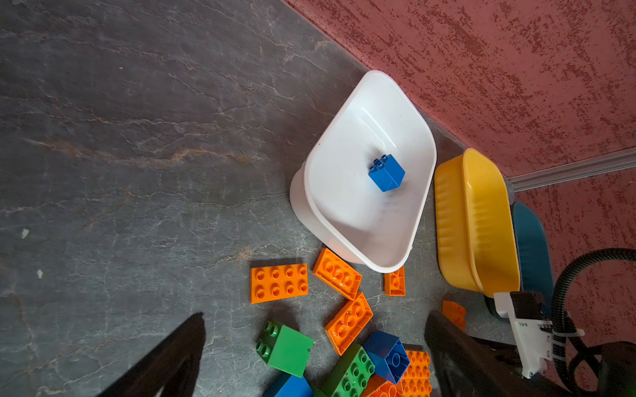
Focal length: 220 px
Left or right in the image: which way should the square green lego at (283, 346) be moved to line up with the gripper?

right

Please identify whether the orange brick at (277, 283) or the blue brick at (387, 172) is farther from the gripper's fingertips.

the blue brick

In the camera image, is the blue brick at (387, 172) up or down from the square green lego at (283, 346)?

up

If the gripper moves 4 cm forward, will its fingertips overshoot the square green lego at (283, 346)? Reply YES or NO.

NO

